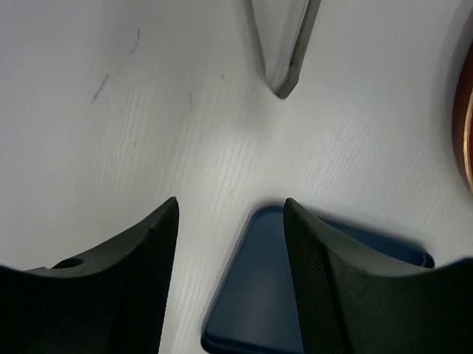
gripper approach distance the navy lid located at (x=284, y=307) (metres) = 0.008
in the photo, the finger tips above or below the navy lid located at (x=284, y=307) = above
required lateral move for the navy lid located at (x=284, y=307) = right
